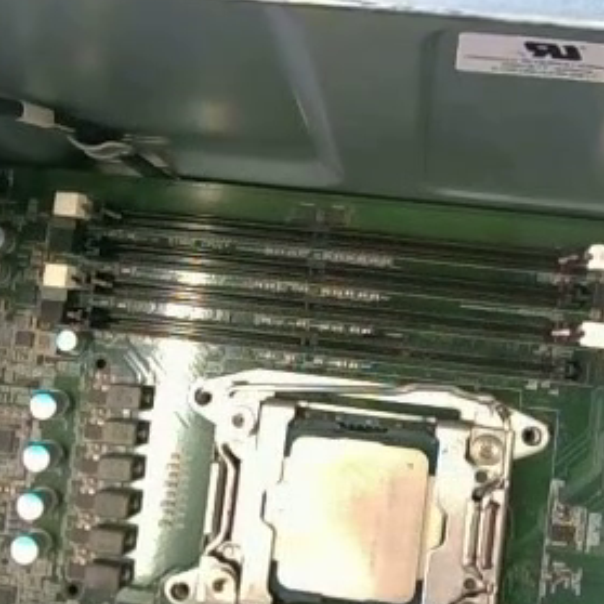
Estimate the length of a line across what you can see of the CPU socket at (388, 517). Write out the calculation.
Real size ≈ 8.3 cm
Edge pixels: (211, 498), (504, 530)
Apparent size = √((504 - 211)² + (530 - 498)²) = 295 px
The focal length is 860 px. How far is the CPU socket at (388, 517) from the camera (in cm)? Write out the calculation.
Depth = focal length × real size / apparent size = 860 × 8.3 / 295 = 24.2 cm
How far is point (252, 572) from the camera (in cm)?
24.2
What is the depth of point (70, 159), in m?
0.252
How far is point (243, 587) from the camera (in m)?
0.242
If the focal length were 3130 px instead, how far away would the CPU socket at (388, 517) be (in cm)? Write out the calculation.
Depth = focal length × real size / apparent size = 3130 × 8.3 / 295 = 88.1 cm
